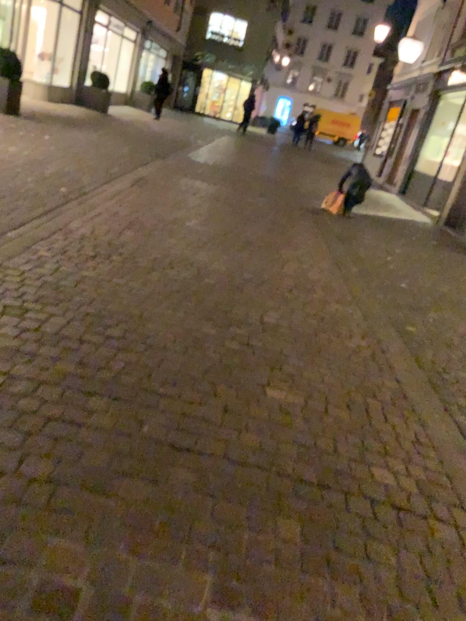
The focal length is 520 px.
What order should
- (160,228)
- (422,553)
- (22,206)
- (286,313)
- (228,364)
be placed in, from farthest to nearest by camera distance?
(160,228) → (22,206) → (286,313) → (228,364) → (422,553)

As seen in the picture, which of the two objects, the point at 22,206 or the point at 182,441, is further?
the point at 22,206

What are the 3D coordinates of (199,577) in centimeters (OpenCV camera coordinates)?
(-9, 78, 149)

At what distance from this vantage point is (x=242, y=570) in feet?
5.11

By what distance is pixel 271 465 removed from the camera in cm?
206

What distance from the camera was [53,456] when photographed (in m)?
1.79

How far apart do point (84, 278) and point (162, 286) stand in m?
0.52

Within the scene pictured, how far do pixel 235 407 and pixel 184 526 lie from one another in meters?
0.78

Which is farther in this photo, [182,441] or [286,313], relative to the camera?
[286,313]

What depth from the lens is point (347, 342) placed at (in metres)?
3.61

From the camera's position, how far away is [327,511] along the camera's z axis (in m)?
1.91

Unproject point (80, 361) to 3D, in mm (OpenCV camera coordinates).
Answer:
(-707, 268, 2414)

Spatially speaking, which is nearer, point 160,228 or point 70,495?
point 70,495

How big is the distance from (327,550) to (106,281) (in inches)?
88.7

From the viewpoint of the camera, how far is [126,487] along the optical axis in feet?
5.70

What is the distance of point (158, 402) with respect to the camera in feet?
7.41

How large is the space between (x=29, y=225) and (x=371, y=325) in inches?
112

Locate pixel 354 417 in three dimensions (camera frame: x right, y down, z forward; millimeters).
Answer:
(624, 580, 2654)

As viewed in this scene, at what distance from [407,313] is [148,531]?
3.58m

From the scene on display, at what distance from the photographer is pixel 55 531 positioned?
1.51 m

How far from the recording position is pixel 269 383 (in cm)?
269

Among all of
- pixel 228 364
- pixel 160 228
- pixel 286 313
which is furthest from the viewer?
pixel 160 228

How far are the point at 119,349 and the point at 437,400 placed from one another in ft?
6.36
